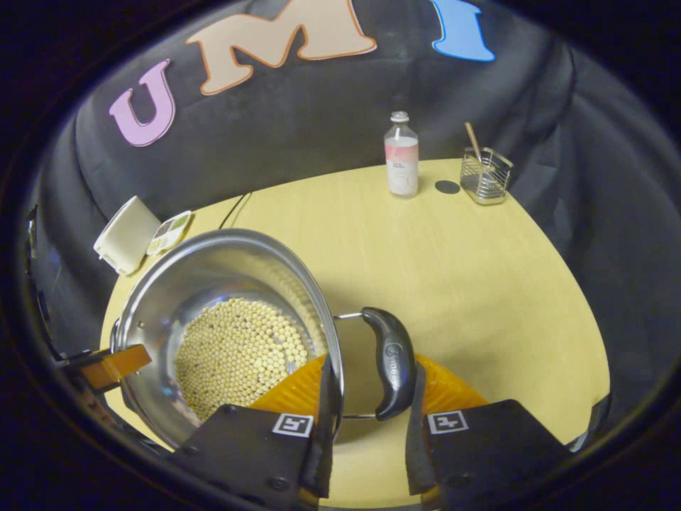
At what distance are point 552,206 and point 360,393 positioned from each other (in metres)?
0.903

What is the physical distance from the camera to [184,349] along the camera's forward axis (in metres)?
0.222

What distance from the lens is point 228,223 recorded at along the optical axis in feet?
1.721

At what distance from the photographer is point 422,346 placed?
0.253 meters

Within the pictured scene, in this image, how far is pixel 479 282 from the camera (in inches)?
11.47

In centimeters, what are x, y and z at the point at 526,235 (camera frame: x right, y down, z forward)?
(34.3, -4.6, 32.2)

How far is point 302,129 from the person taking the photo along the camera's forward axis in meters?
0.460

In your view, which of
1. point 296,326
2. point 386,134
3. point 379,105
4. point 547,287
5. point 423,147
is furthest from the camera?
point 423,147

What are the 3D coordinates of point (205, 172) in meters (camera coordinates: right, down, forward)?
(-0.382, -0.259, 0.518)

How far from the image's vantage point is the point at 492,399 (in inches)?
6.94

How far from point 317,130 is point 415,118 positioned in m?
0.237

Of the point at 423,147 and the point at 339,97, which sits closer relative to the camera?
the point at 339,97

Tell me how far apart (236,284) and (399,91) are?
531mm

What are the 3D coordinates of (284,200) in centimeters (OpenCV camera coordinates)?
(-13.8, -15.2, 53.6)

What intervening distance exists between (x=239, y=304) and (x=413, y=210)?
1.167 ft

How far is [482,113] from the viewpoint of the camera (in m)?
0.392

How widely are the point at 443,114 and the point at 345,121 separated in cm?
24.1

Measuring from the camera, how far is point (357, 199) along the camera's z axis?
48.0cm

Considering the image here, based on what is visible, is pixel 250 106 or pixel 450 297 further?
pixel 250 106

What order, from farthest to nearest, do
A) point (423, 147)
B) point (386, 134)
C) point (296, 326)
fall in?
1. point (423, 147)
2. point (386, 134)
3. point (296, 326)

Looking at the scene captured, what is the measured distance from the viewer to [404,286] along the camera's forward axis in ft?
1.046

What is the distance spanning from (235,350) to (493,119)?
29.92 inches

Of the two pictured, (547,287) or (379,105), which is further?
(379,105)
